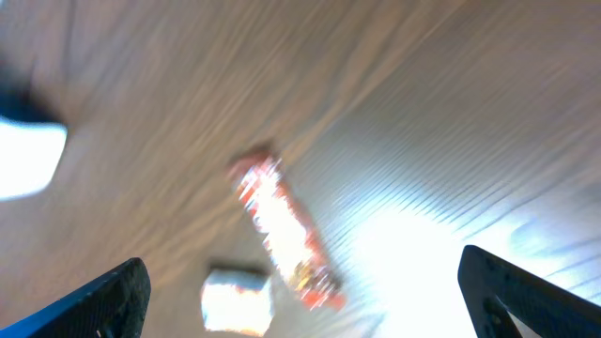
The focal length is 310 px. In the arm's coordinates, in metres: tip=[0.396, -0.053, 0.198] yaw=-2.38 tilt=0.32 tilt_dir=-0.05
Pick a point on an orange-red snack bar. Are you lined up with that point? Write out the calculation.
Orange-red snack bar: pixel (283, 220)
Where the gripper would land: (347, 163)
Offset right in the picture ≈ -0.066 m
Offset up in the picture ≈ -0.063 m
Picture right, in the arm's axes = (cos(yaw), sin(yaw)) = (cos(-2.38), sin(-2.38)) = (-0.724, -0.690)
Picture up, in the arm's axes = (-sin(yaw), cos(yaw)) = (0.690, -0.724)
Move = offset right · picture right + offset up · picture up = -0.066 · (-0.724, -0.690) + (-0.063) · (0.690, -0.724) = (0.004, 0.091) m
Goal = tip + move = (0.396, -0.053) + (0.004, 0.091) = (0.400, 0.038) m
Length of the move = √(0.004² + 0.091²) = 0.091 m
Lined up (within 0.02 m)? 0.091 ≥ 0.02, so no
